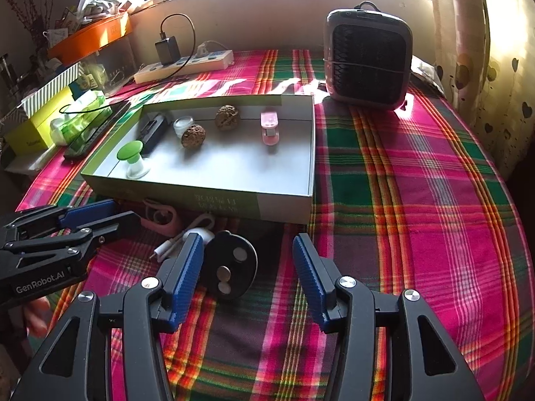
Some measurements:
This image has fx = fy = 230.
Leaving out the nearer of the power strip and the walnut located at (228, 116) to the camera, is the walnut the one left?

no

Under the convention that brightness falls off with distance from the lens in a depth image, which object shows up more brightly, the walnut or the power strip?

the walnut

